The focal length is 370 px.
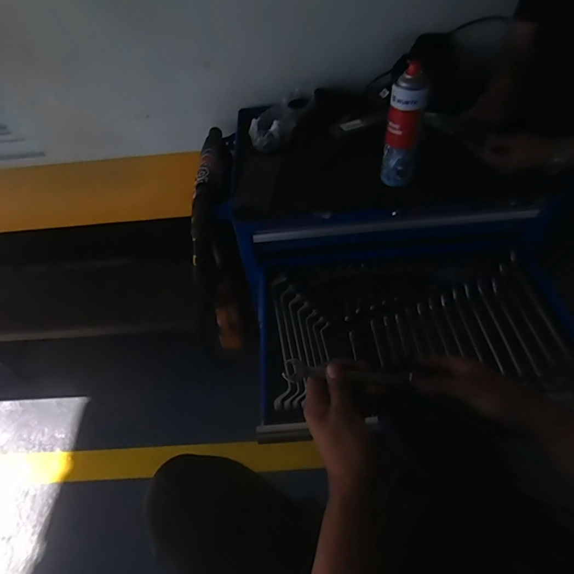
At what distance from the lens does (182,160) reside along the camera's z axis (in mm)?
1195

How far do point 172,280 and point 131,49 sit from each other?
2.759 ft

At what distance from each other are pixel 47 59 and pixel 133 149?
29.3 cm

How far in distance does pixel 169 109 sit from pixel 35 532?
1.447 meters

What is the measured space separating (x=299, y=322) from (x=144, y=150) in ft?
2.593

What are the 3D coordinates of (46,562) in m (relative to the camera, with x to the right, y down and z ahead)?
(-0.762, 0.874, 1.181)

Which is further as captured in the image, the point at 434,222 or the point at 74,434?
the point at 74,434

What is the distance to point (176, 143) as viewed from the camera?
1152 millimetres

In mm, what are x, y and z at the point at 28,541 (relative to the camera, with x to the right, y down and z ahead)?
(-860, 847, 1241)

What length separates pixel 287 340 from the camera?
0.751m

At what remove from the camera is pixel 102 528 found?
1.200m

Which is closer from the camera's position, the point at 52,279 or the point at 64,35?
the point at 64,35

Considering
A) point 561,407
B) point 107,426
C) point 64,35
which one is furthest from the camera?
point 107,426

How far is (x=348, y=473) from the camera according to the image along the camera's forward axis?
378 mm

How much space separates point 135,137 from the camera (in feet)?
3.741

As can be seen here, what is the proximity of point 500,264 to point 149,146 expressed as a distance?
3.386ft

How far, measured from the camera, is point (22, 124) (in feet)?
3.645

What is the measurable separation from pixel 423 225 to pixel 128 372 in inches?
52.55

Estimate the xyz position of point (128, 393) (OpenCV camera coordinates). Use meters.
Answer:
(-0.672, 0.453, 1.584)

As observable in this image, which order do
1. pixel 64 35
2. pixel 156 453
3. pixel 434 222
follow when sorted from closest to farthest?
pixel 434 222, pixel 64 35, pixel 156 453

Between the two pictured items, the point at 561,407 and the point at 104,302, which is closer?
the point at 561,407

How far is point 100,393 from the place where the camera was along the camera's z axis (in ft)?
5.099

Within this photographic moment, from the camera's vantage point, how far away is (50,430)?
4.863ft
